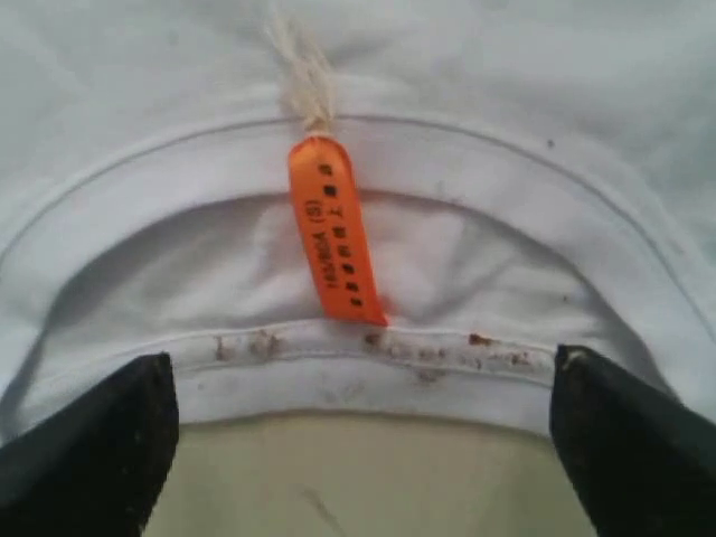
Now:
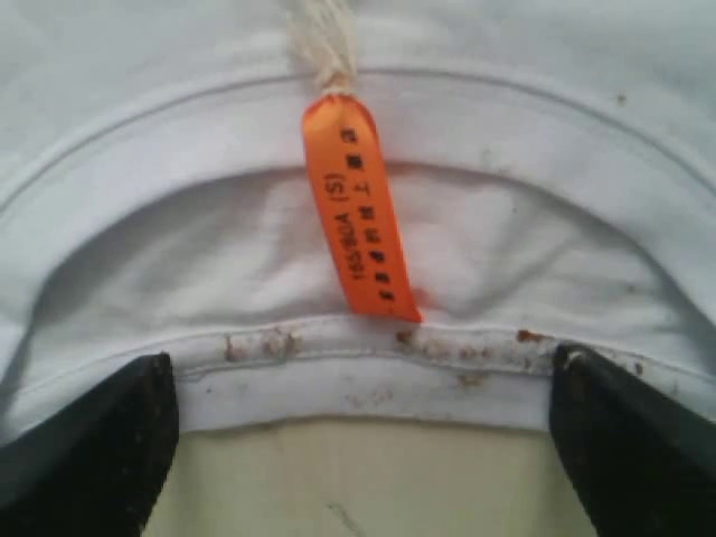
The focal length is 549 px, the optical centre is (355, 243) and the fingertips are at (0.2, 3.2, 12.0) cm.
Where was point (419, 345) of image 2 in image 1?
[385, 346]
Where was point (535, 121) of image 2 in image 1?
[481, 160]
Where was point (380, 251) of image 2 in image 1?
[351, 264]
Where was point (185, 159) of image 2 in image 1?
[188, 186]
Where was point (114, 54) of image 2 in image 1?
[132, 98]
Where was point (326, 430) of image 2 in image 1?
[303, 424]
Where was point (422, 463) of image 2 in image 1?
[388, 453]
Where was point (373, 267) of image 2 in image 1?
[344, 278]
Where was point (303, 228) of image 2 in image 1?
[286, 245]
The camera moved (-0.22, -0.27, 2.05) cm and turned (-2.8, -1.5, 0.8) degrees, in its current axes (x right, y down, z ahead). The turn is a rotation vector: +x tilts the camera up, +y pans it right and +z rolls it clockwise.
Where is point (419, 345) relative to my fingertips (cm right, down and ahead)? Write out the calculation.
In image 1: (385, 346)
Lens distortion: small
Without the rotation = (385, 346) rotated by (2.8, 1.5, -0.8) degrees = (400, 318)
Parallax in y = 318 - 345 = -27 px
Pixels from centre = 318 - 243 = 75 px
Depth = (focal length * move down - pixels from centre * move ahead) / parallax = (549 * (-0.27) - 75 * 2.05) / (-27) = (-148.23 - 153.75) / (-27) = -301.98 / (-27) = 11.2 cm
Right of the camera = (x - centre x) * depth / focal length = (419 - 355) * 11.2 / 549 = 1.3 cm
Down from the camera = (y - centre y) * depth / focal length = (345 - 243) * 11.2 / 549 = 2.1 cm
From the fingertips = (right, down, depth) - fingertips = (1.3, 2.1, 11.2) - (0.2, 3.2, 12.0) = (1.1, -1.1, -0.8) cm
Would closing now pinch that exact spot? maybe
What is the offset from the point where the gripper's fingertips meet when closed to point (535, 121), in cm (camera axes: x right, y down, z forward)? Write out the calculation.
In image 1: (481, 160)
Lens distortion: small
Without the rotation = (481, 160) rotated by (2.8, 1.5, -0.8) degrees = (496, 130)
Parallax in x = 496 - 535 = -39 px
Pixels from centre = 496 - 355 = 141 px
Depth = (focal length * move right - pixels from centre * move ahead) / parallax = (549 * (-0.22) - 141 * 2.05) / (-39) = (-120.78 - 289.05) / (-39) = -409.83 / (-39) = 10.5 cm
Right of the camera = (x - centre x) * depth / focal length = (535 - 355) * 10.5 / 549 = 3.4 cm
Down from the camera = (y - centre y) * depth / focal length = (121 - 243) * 10.5 / 549 = -2.3 cm
From the fingertips = (right, down, depth) - fingertips = (3.4, -2.3, 10.5) - (0.2, 3.2, 12.0) = (3.2, -5.5, -1.5) cm
Would closing now pinch that exact spot? no
